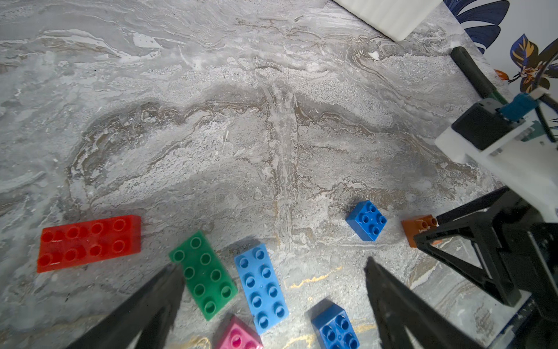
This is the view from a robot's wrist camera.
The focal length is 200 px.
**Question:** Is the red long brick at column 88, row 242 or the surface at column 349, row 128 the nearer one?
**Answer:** red long brick at column 88, row 242

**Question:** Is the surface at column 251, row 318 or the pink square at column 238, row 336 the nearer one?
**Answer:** pink square at column 238, row 336

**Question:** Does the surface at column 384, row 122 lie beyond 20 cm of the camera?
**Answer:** Yep.

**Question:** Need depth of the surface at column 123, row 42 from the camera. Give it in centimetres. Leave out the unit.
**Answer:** 24.1

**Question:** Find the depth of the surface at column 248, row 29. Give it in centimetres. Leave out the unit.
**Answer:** 29.3

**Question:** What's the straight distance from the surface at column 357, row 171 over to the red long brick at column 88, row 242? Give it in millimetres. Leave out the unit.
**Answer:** 289

